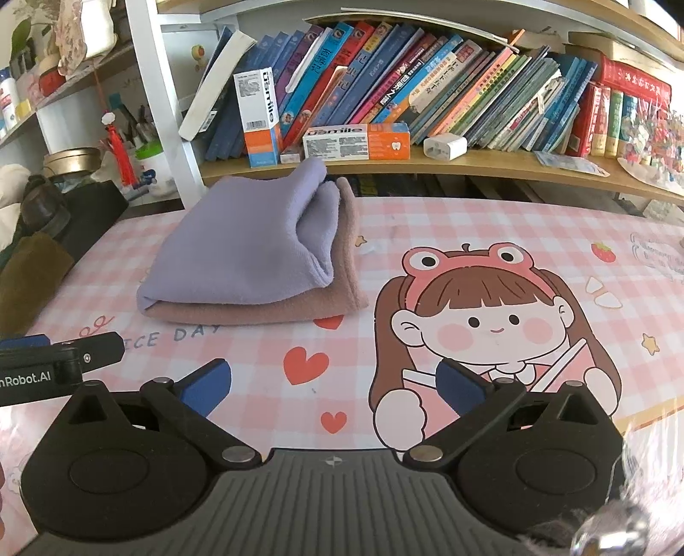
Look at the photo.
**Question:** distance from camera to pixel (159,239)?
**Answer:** 0.398 meters

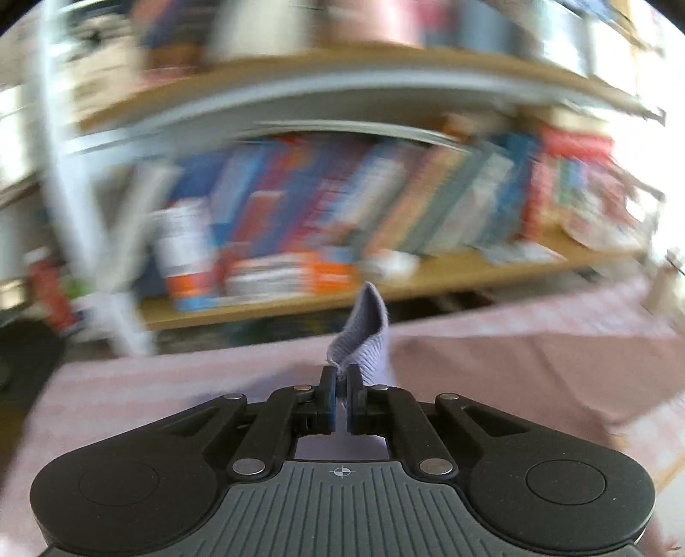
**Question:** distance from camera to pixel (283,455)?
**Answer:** 0.066 meters

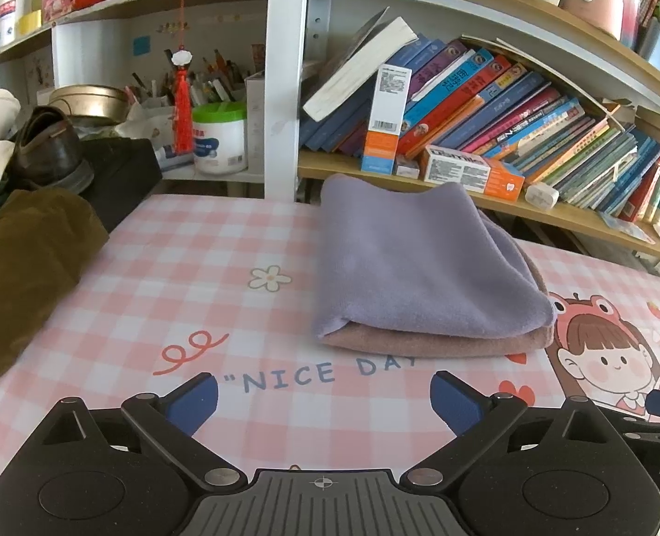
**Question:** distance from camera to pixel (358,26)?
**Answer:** 0.520 meters

